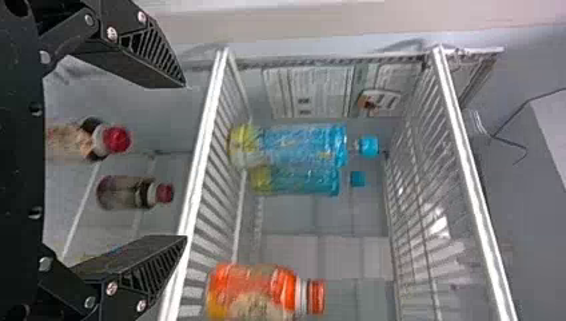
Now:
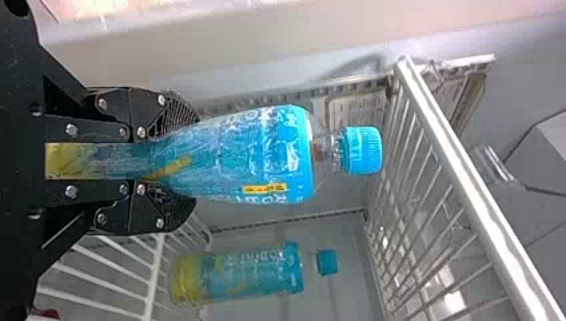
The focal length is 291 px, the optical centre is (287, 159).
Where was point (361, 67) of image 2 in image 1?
[407, 46]
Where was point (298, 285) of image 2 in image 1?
[336, 190]
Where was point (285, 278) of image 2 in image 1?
[328, 184]
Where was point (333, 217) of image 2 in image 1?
hidden
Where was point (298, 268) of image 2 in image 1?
[338, 179]
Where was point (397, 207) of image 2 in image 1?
[412, 147]
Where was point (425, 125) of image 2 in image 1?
[441, 94]
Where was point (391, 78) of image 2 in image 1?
[427, 56]
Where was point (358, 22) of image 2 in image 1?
[412, 17]
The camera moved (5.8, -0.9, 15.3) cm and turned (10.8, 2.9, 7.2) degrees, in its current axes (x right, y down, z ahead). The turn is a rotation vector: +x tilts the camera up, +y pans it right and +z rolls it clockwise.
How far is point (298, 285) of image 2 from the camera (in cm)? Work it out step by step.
Match in image 1: (336, 190)
Lens distortion: small
With the camera's turn undone = (336, 190) rotated by (-10.8, -2.9, -7.2) degrees = (330, 241)
Parallax in y = 241 − 285 = -44 px
Pixels from centre = 241 − 159 = 82 px
Depth = (focal length × move down − pixels from centre × move ahead) / parallax = (291 × (-0.9) − 82 × 15.3) / (-44) = (-261.9 − 1254.6) / (-44) = -1516.5 / (-44) = 34.5 cm
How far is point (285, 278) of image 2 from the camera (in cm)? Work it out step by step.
Match in image 1: (328, 184)
Lens distortion: small
With the camera's turn undone = (328, 184) rotated by (-10.8, -2.9, -7.2) degrees = (321, 236)
Parallax in y = 236 − 278 = -42 px
Pixels from centre = 236 − 159 = 77 px
Depth = (focal length × move down − pixels from centre × move ahead) / parallax = (291 × (-0.9) − 77 × 15.3) / (-42) = (-261.9 − 1178.1) / (-42) = -1440 / (-42) = 34.3 cm
